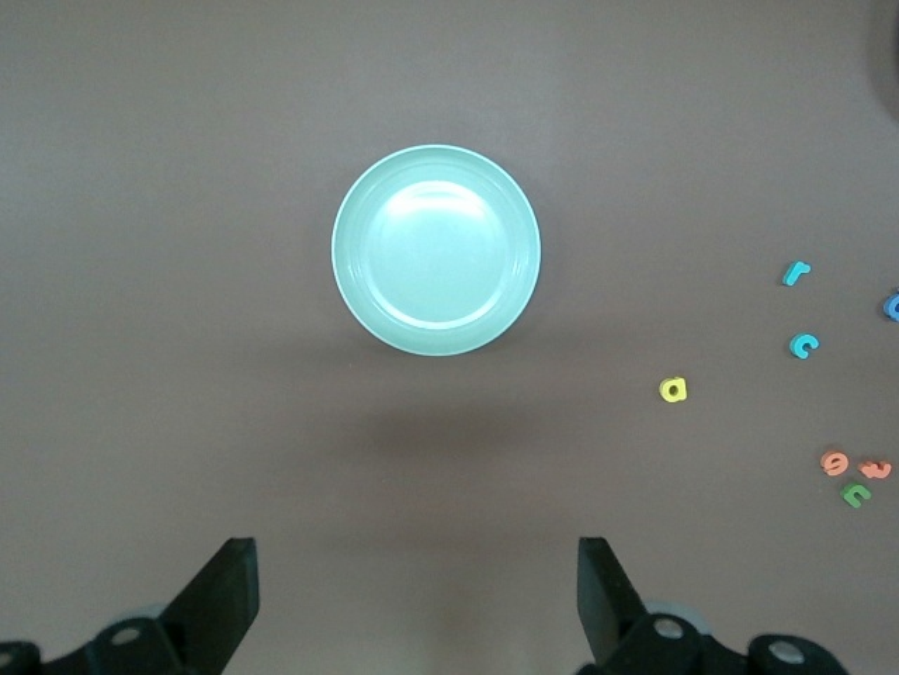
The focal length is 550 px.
remaining gripper advance to the green plate at (436, 245)? Answer in inches. Roughly is fine.
Answer: 15
Check the wrist cam and decide if the hand goes up or down to aim at the green plate at (436, 245).
Answer: up
